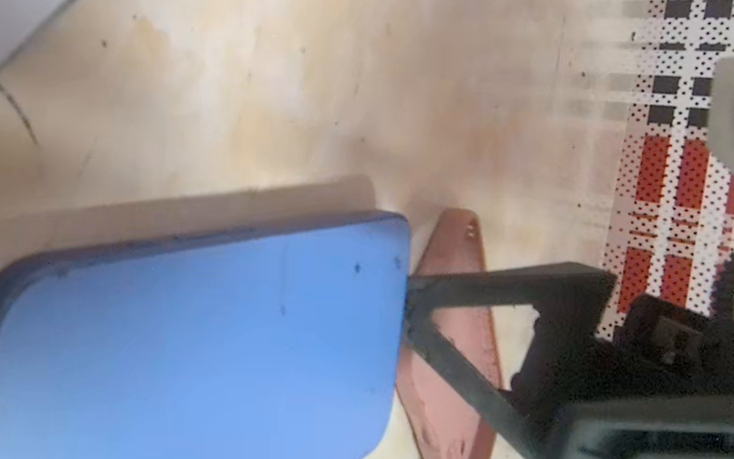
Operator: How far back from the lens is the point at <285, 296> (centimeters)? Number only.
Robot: 15.3
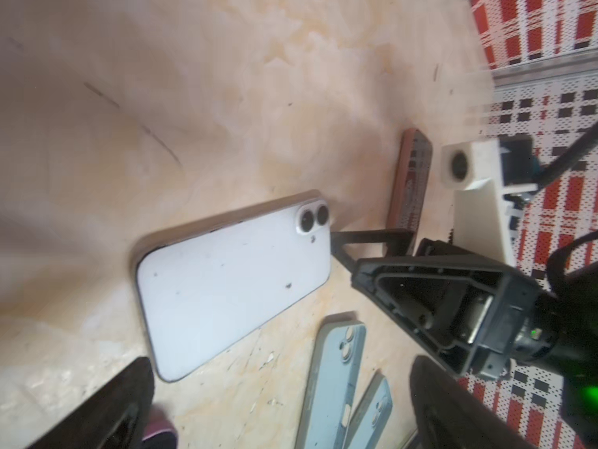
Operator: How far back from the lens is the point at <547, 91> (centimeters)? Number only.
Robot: 63.4
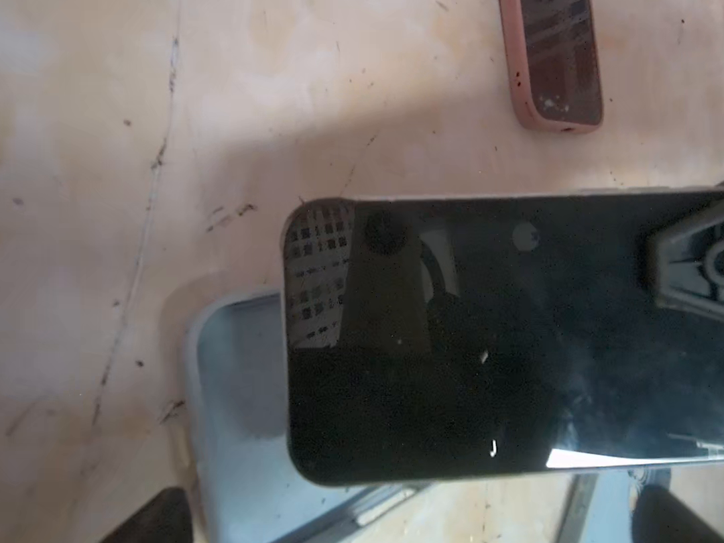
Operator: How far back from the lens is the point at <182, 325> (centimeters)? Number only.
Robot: 12.8
